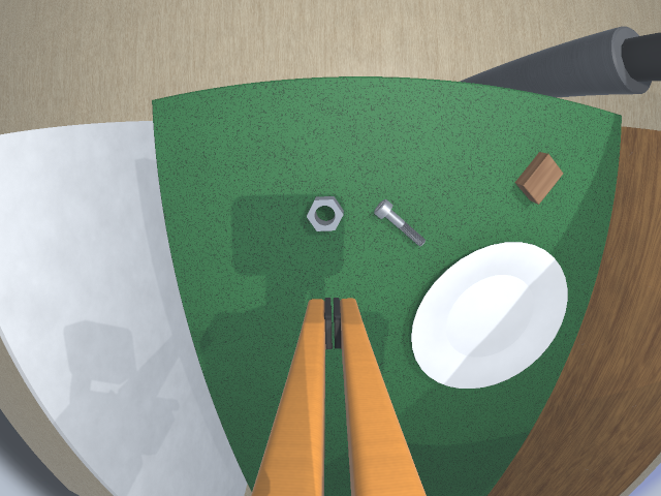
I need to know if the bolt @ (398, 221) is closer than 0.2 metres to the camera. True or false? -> false
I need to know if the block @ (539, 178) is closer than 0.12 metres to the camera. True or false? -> false
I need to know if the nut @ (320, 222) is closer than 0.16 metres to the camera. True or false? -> false
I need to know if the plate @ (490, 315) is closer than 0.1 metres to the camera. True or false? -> false
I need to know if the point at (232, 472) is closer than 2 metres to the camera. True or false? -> true
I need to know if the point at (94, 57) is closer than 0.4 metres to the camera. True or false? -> false
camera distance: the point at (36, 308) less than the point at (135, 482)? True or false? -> true
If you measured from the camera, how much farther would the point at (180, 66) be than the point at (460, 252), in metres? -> about 0.534 metres
